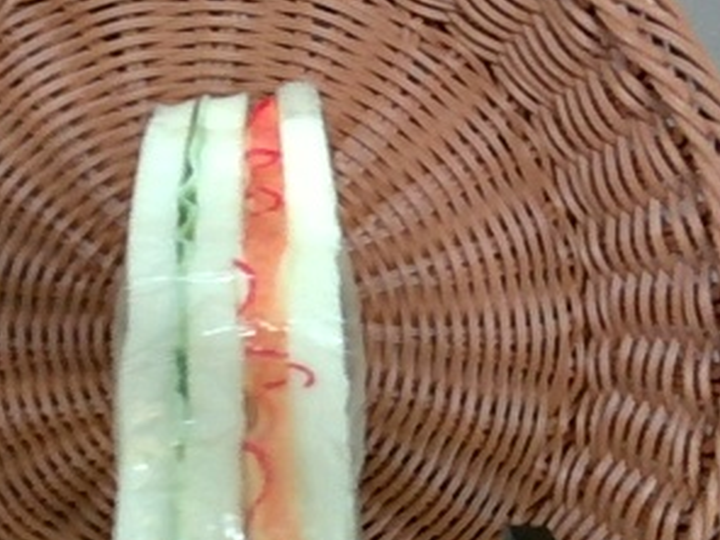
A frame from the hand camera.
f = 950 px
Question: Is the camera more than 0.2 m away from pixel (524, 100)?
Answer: Yes.

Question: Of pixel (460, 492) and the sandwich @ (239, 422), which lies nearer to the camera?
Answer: The sandwich @ (239, 422).

